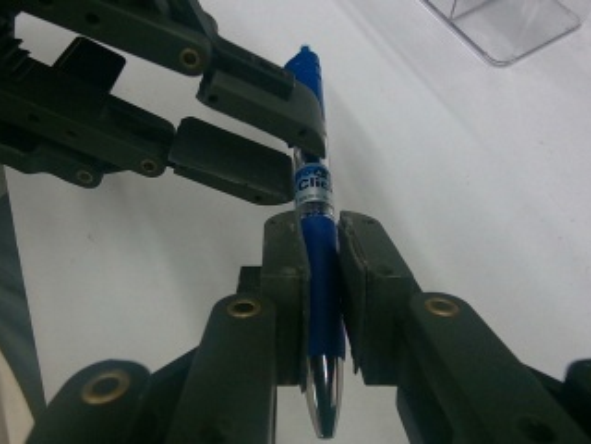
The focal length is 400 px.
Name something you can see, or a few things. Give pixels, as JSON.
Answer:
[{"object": "clear organizer", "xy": [503, 23]}]

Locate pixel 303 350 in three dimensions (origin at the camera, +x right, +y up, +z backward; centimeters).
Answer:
(0.2, -2.5, -7.9)

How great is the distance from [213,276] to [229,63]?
0.350ft

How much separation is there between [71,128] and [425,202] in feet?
0.495

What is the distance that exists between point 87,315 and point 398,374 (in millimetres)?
167

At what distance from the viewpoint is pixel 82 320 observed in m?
0.190

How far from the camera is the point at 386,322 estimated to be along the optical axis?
7.7 cm

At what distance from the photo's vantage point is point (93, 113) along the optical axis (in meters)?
0.120

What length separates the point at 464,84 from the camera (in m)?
0.217

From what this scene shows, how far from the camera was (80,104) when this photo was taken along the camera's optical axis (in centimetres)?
11.9

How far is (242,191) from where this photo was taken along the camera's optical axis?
0.138 metres

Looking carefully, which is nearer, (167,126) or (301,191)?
(301,191)

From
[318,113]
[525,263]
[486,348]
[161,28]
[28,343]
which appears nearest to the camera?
[486,348]

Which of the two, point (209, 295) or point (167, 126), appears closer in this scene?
point (167, 126)

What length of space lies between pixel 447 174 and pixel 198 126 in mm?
123

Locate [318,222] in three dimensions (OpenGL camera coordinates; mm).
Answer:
(6, 0, -99)

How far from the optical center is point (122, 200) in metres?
0.214

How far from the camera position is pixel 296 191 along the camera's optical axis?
11.2 cm
